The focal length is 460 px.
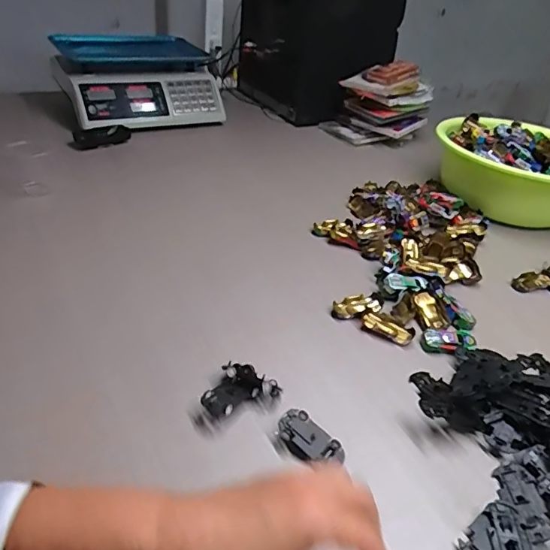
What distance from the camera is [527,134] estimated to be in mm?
870

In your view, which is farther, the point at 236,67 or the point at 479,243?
the point at 236,67

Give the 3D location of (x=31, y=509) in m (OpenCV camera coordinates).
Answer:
(-0.136, 0.131, 0.259)

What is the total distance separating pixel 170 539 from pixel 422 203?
67.3 centimetres

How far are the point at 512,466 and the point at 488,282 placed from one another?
1.047ft

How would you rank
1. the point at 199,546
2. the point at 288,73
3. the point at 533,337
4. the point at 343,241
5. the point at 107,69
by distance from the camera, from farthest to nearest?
1. the point at 288,73
2. the point at 107,69
3. the point at 343,241
4. the point at 533,337
5. the point at 199,546

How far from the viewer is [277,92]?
1.17 metres

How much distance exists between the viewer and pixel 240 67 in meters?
1.25

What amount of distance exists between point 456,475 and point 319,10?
3.391ft

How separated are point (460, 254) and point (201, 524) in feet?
1.81

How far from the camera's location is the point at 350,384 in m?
0.51

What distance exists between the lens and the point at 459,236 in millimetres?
768

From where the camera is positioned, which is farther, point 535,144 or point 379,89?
point 379,89

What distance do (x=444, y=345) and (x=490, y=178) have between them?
400 mm

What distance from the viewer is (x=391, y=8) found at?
110.7 cm

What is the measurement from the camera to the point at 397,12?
1.11 m

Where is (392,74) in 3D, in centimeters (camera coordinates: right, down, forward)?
(26.1, -44.4, 102.9)

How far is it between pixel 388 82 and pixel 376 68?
0.09m

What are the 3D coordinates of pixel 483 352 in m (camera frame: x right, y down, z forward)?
(0.242, 0.089, 0.538)

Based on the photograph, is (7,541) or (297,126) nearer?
(7,541)

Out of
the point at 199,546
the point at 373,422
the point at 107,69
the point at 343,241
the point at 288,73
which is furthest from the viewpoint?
the point at 288,73

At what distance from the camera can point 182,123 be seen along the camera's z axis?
3.514 feet

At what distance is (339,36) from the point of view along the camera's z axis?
1.13 metres
